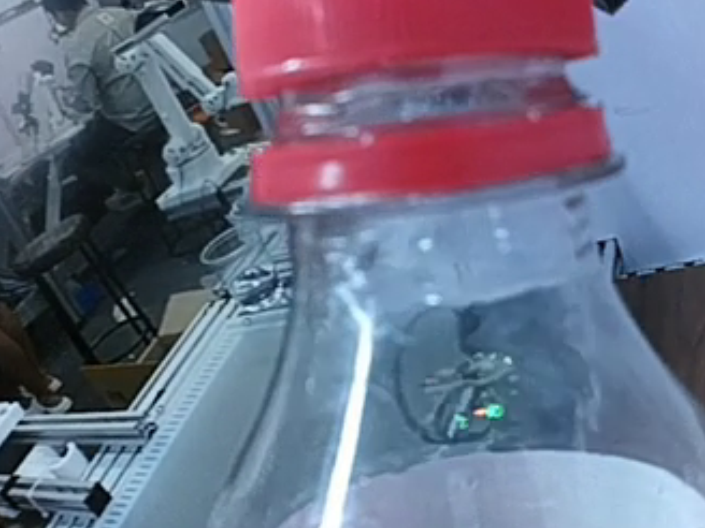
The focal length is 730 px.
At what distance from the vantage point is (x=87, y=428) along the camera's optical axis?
84.8 centimetres

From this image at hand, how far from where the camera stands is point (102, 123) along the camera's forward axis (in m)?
3.454

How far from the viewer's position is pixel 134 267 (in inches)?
134.99

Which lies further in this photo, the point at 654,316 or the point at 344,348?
the point at 654,316

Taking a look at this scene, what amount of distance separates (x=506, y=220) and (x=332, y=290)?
0.014m

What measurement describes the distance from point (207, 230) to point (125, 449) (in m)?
0.661

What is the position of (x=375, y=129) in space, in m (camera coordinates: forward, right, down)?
(0.050, 0.001, -0.009)

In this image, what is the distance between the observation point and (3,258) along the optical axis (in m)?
3.282

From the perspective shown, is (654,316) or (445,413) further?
(654,316)

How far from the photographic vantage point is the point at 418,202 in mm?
50

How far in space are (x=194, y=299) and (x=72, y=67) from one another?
208.1 centimetres

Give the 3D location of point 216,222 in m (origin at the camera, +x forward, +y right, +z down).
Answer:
(1.389, -0.263, -0.079)

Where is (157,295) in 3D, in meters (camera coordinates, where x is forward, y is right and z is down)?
(2.964, -0.809, 0.129)

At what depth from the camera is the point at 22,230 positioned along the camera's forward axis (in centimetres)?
339.0

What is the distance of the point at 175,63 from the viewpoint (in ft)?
4.393

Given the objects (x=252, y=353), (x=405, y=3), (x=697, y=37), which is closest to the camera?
(x=405, y=3)

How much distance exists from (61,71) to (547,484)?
3.765 metres

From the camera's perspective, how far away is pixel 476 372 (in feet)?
0.176

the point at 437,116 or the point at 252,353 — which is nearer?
the point at 437,116

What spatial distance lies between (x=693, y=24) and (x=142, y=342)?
7.904 feet

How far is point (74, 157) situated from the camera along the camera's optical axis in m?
3.621

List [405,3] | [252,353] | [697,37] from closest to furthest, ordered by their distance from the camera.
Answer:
[405,3], [697,37], [252,353]
